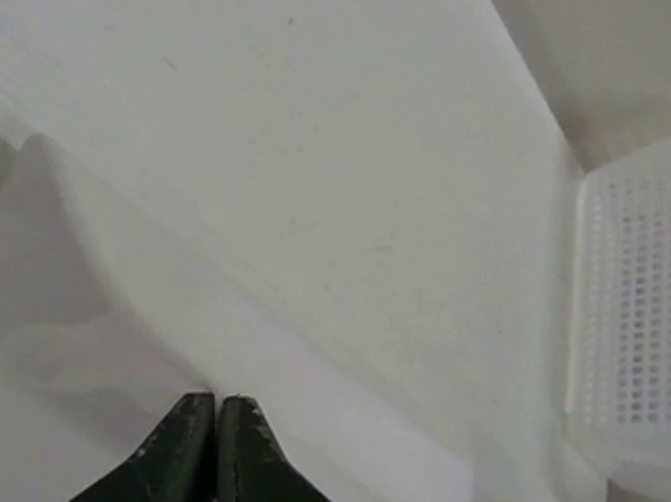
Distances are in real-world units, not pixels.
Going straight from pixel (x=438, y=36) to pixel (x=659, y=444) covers 37 cm.
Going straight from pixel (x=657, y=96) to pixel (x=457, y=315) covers 36 cm.
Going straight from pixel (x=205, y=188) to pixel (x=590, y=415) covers 50 cm.
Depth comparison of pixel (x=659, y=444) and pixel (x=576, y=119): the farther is pixel (x=576, y=119).
